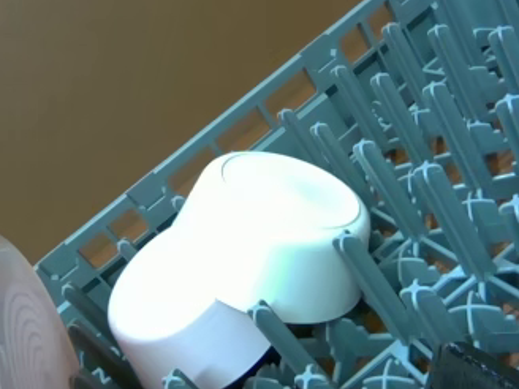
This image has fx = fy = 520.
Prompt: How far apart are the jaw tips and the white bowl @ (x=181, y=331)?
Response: about 7.1 inches

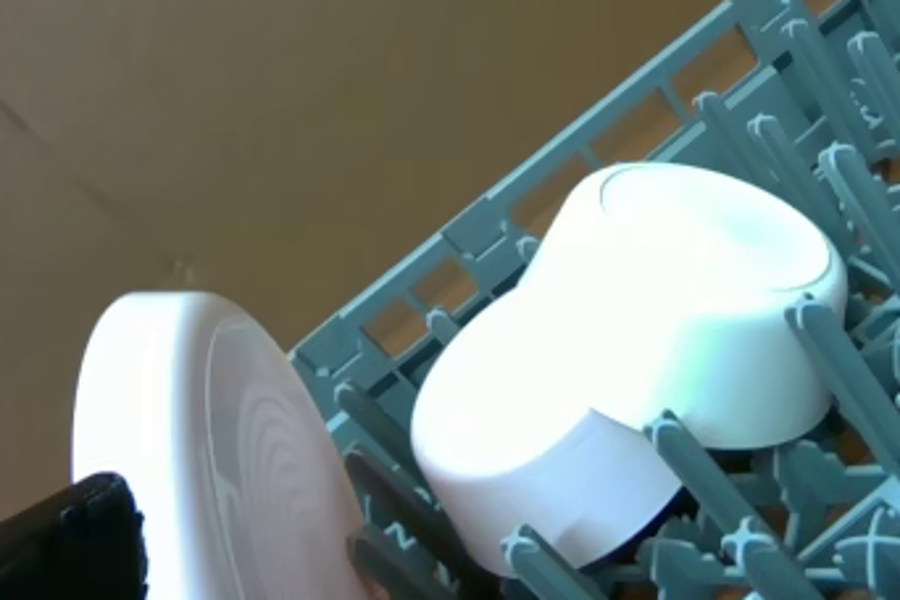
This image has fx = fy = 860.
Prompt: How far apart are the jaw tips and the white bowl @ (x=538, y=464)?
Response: about 7.1 inches

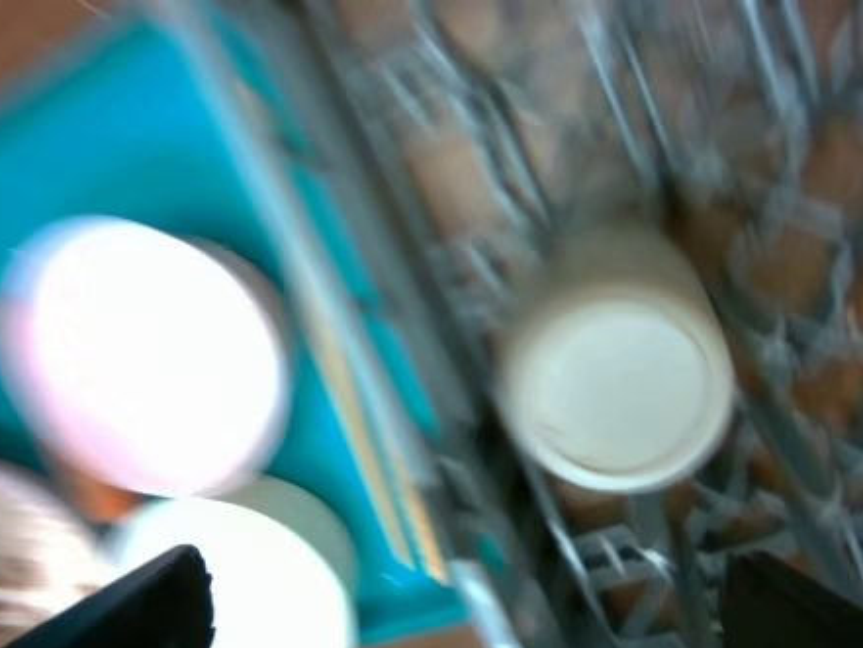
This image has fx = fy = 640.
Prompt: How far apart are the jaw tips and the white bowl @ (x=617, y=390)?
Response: about 3.1 inches

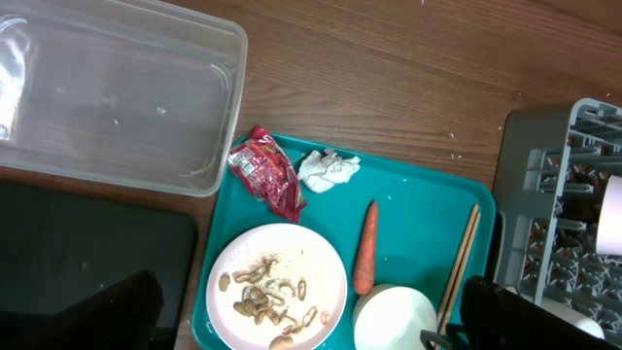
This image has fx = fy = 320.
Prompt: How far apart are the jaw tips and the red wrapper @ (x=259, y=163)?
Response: about 12.7 inches

